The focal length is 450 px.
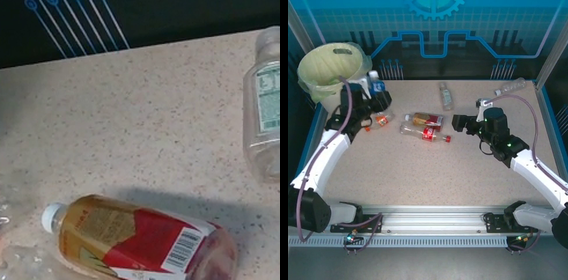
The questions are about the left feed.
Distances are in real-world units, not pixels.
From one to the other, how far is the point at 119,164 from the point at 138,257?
0.585ft

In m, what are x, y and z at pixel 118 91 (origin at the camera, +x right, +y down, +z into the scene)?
(-0.026, -0.058, 0.576)

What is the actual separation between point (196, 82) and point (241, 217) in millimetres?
195

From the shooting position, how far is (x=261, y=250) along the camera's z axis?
354 millimetres

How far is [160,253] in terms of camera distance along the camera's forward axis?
31.5 cm

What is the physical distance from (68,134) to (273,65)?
267mm

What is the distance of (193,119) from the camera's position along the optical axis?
48.7cm

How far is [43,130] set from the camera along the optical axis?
1.945 ft

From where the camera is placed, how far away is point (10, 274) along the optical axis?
401 millimetres

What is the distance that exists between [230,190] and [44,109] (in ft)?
1.03

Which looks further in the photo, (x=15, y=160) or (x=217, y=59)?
(x=15, y=160)

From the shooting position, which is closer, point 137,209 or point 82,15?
point 137,209

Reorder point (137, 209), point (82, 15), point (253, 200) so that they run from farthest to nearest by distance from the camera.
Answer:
1. point (82, 15)
2. point (253, 200)
3. point (137, 209)

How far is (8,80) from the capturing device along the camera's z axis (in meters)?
0.72

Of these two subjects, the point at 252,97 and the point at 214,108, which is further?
the point at 214,108

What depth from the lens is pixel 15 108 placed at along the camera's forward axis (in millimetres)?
656

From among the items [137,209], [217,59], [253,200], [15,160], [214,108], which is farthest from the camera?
[15,160]

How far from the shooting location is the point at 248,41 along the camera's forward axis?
21.05 inches

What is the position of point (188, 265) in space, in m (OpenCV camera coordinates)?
(0.033, 0.085, 0.300)

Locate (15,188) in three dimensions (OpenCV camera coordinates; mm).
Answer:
(-138, 56, 513)

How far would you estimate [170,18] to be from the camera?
1.937ft

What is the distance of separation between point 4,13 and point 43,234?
35.4 cm

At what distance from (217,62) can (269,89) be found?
15.5 cm
